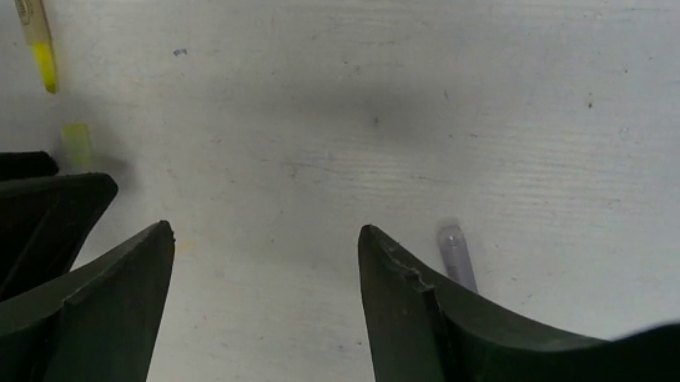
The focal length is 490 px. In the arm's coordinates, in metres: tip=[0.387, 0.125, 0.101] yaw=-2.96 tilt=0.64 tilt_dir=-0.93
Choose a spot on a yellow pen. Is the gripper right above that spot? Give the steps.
Yellow pen: pixel (36, 24)
Going straight down, the gripper lands at: (328, 163)
Gap right in the image ≈ -0.146 m
Gap up in the image ≈ 0.060 m
Image right, in the arm's axes = (cos(yaw), sin(yaw)) = (cos(-2.96), sin(-2.96)) = (-0.984, -0.181)
Image up, in the arm's axes = (-sin(yaw), cos(yaw)) = (0.181, -0.984)
Move = gap right · image right + gap up · image up = -0.146 · (-0.984, -0.181) + 0.060 · (0.181, -0.984) = (0.155, -0.033) m
Target = tip + move = (0.387, 0.125) + (0.155, -0.033) = (0.542, 0.092) m
Distance to move = √(0.155² + (-0.033)²) = 0.158 m
Lined up (within 0.02 m)? 0.158 ≥ 0.02, so no
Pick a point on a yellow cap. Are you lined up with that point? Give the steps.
Yellow cap: pixel (41, 50)
Going straight down, the gripper lands at: (328, 163)
Gap right in the image ≈ -0.147 m
Gap up in the image ≈ 0.047 m
Image right, in the arm's axes = (cos(yaw), sin(yaw)) = (cos(-2.96), sin(-2.96)) = (-0.984, -0.181)
Image up, in the arm's axes = (-sin(yaw), cos(yaw)) = (0.181, -0.984)
Move = gap right · image right + gap up · image up = -0.147 · (-0.984, -0.181) + 0.047 · (0.181, -0.984) = (0.153, -0.020) m
Target = tip + move = (0.387, 0.125) + (0.153, -0.020) = (0.540, 0.105) m
Distance to move = √(0.153² + (-0.020)²) = 0.154 m
Lined up (within 0.02 m)? 0.154 ≥ 0.02, so no
